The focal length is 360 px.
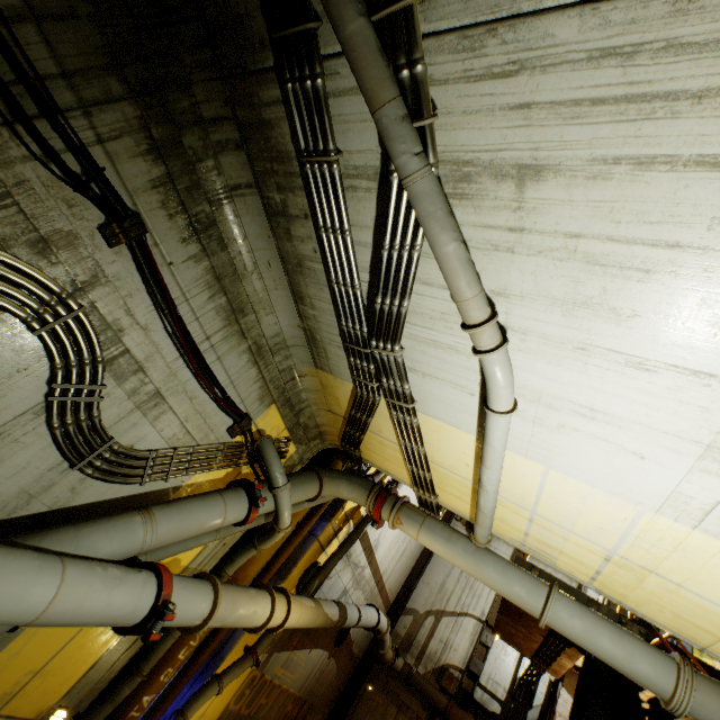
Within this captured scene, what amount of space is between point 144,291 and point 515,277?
12.0 ft

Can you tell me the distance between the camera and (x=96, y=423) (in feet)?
12.4

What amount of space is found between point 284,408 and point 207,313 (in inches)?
89.4

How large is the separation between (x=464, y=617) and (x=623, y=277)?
16.7 meters

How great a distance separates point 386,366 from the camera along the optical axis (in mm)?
4375

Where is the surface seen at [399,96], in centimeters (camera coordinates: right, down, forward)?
(27, -176, 240)

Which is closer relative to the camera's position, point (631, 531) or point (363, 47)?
point (363, 47)

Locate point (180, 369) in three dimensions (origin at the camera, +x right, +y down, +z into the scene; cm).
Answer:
(-221, 12, 443)

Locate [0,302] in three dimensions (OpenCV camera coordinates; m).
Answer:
(-2.91, -0.47, 2.91)

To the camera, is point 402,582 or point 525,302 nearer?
point 525,302

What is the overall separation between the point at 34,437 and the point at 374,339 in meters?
3.51

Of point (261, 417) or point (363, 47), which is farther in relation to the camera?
point (261, 417)

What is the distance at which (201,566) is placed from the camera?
572 cm

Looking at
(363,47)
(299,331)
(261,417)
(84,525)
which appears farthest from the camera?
(261,417)

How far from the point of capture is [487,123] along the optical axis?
7.65 feet

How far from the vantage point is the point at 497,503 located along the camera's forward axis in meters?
5.00

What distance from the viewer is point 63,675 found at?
441cm

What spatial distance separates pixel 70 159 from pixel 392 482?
242 inches

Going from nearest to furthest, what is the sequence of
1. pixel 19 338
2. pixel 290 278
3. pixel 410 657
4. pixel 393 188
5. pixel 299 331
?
pixel 393 188 → pixel 19 338 → pixel 290 278 → pixel 299 331 → pixel 410 657

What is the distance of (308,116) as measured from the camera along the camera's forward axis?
9.80 ft

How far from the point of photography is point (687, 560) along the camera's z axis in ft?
11.6

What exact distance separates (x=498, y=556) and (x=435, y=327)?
4124 millimetres

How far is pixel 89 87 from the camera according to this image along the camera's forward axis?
119 inches
